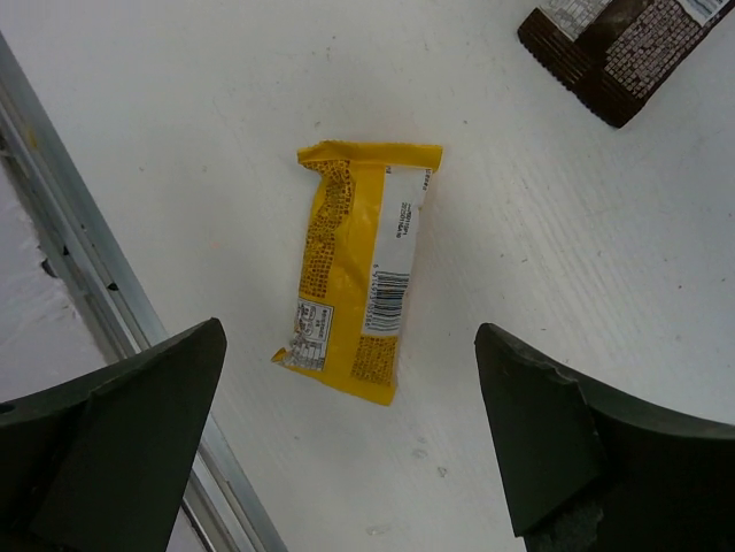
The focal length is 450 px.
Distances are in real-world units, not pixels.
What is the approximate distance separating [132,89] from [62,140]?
0.177 ft

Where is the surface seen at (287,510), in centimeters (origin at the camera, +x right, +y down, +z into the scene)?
(-4.6, 13.1, 25.8)

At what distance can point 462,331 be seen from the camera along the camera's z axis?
0.736ft

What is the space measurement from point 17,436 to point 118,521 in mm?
36

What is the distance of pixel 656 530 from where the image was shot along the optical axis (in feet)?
0.201

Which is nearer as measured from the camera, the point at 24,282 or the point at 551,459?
the point at 551,459

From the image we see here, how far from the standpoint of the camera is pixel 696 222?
0.197 meters

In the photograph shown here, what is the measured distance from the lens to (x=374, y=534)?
24.9 centimetres

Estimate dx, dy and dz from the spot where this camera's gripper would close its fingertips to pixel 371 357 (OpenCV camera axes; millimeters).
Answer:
(8, 19, 65)

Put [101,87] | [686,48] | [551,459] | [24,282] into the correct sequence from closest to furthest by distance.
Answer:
[551,459] < [686,48] < [101,87] < [24,282]

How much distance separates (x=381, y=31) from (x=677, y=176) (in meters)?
0.149

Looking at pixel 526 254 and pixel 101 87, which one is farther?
pixel 101 87

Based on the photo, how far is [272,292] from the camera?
0.241m

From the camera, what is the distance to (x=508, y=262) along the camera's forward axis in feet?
0.706

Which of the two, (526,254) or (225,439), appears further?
(225,439)

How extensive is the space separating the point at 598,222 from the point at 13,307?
1.092ft

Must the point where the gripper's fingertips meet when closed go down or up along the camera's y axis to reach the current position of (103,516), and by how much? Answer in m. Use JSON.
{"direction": "down", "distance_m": 0.027}

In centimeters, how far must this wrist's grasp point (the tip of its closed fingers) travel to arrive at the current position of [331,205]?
8.0

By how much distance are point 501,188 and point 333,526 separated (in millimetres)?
205

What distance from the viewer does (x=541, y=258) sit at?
212 mm

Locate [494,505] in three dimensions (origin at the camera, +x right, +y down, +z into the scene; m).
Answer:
(0.066, 0.116, 0.234)

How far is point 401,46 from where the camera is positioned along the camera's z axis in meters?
0.211

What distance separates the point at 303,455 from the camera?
251 millimetres

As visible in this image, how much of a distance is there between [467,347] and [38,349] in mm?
257

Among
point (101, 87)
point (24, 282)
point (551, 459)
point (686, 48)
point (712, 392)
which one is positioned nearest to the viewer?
point (551, 459)

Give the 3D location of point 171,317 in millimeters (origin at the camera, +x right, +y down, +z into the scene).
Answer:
(-112, 20, 255)

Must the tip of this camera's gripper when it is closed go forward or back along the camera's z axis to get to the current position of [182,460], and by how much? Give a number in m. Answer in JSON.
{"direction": "back", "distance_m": 0.034}
